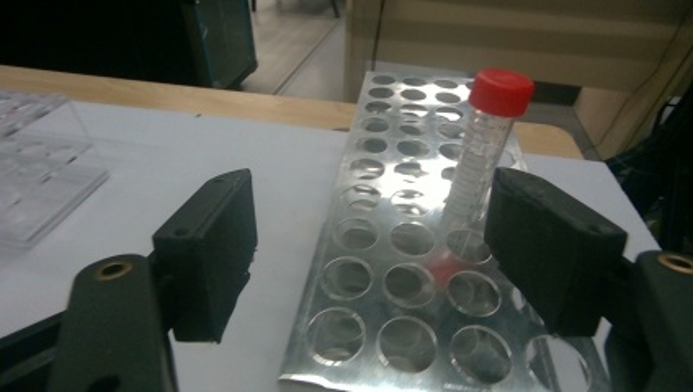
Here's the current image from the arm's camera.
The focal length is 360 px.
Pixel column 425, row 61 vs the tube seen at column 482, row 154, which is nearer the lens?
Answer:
the tube seen at column 482, row 154
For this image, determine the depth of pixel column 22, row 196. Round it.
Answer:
23 cm
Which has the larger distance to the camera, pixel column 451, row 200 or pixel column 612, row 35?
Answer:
pixel column 612, row 35
